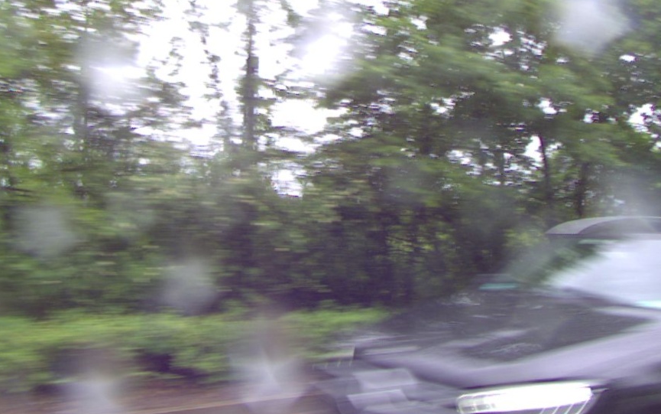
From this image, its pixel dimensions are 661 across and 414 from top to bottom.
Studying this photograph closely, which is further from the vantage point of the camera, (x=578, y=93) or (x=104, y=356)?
(x=578, y=93)

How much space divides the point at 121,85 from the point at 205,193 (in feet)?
6.21

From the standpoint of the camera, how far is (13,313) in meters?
6.50

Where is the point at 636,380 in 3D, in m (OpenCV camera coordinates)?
(1.47, 0.81, 3.76)

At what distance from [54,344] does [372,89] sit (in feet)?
16.7

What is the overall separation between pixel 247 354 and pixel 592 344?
345 cm

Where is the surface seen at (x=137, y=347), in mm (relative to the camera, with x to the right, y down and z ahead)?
(-1720, 1191, 6504)

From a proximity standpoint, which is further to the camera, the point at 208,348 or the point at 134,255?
the point at 134,255

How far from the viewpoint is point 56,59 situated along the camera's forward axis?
7.89 metres

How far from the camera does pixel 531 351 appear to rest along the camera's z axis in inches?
159

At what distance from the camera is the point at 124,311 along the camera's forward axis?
6.79 m

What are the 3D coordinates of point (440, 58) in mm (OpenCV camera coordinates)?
(1108, -1462, 7931)

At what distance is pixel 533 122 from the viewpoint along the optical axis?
9193 mm

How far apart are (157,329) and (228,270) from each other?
1.76 meters

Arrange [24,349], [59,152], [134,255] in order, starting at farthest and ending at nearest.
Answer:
[59,152] > [134,255] > [24,349]

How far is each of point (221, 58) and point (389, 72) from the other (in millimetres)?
4613

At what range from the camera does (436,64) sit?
8069mm

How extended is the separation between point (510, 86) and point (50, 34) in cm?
481

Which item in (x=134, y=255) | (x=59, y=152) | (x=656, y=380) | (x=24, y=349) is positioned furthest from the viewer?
(x=59, y=152)

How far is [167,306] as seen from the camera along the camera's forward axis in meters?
7.16

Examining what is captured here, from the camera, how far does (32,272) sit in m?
6.79

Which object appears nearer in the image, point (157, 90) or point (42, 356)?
point (42, 356)

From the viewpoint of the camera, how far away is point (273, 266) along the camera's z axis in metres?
8.14
